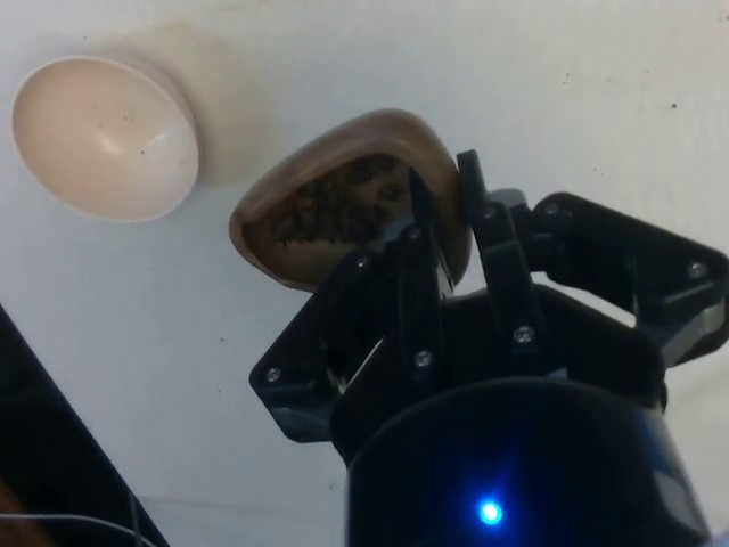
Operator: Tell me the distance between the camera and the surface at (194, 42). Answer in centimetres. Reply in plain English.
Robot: It's roughly 46 cm from the lens.
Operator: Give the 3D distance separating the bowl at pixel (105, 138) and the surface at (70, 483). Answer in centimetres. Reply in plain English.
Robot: Roughly 46 cm in a straight line.
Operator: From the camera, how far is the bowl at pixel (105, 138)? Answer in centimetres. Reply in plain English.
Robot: Somewhere near 50 cm.
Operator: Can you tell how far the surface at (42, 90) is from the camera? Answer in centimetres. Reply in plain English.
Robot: Maybe 45 cm.
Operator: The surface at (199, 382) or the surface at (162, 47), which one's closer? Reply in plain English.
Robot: The closer one is the surface at (162, 47).
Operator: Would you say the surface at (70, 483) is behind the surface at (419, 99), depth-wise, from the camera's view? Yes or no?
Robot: yes
